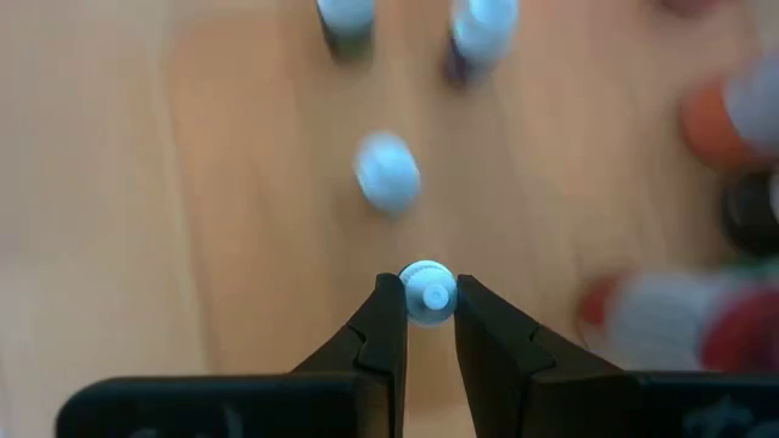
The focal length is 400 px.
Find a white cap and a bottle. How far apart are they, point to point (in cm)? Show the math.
White cap: pixel (429, 280), depth ≈ 10.1 cm
Bottle: pixel (485, 18), depth ≈ 11.3 cm
Gap in the image plane ≈ 7.6 cm
Depth gap = 11.3 − 10.1 = 1.2 cm
Distance = √(gap in the image plane² + depth gap²) = √(7.6² + 1.2²) = 7.7 cm
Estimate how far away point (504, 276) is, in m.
0.146
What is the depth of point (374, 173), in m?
0.108
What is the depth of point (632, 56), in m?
0.153
